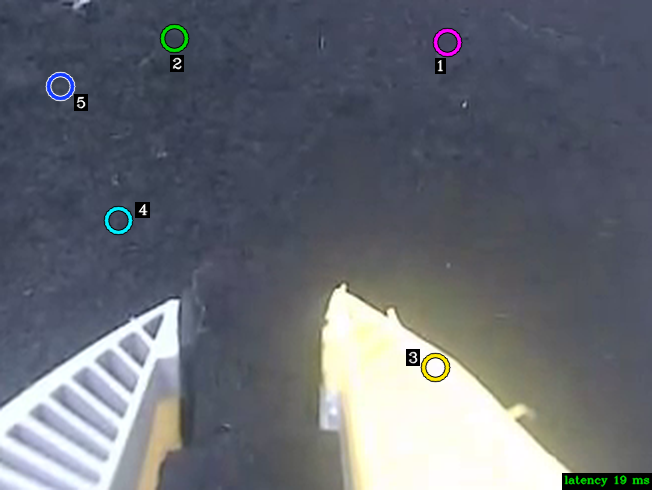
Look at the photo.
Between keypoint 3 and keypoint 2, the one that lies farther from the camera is keypoint 2.
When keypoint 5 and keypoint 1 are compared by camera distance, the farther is keypoint 1.
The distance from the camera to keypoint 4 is 203 millimeters.
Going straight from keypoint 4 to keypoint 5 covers 40 millimeters.
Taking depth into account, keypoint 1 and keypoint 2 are 77 millimeters apart.
